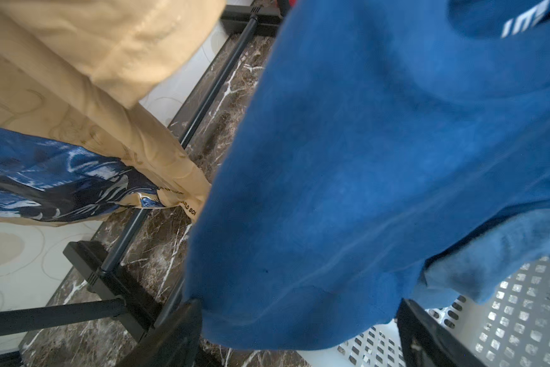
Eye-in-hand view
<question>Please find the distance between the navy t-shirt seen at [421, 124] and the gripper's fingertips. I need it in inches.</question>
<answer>3.3 inches.</answer>
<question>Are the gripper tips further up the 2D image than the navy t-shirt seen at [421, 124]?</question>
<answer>No.</answer>
